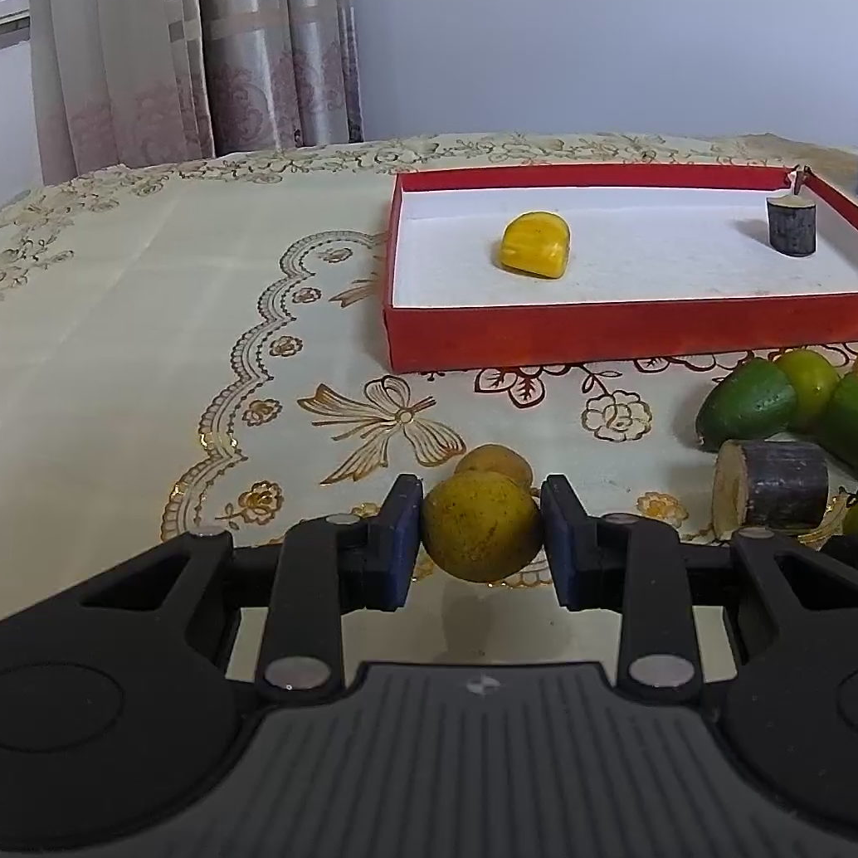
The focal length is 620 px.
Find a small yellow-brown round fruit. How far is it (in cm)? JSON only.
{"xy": [479, 521], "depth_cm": 13.1}
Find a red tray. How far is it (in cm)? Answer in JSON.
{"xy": [673, 263], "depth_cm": 37.1}
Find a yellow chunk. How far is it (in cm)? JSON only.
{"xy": [534, 244], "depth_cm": 34.5}
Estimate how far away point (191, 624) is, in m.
0.069
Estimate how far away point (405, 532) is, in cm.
11.5
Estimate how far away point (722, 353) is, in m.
0.292
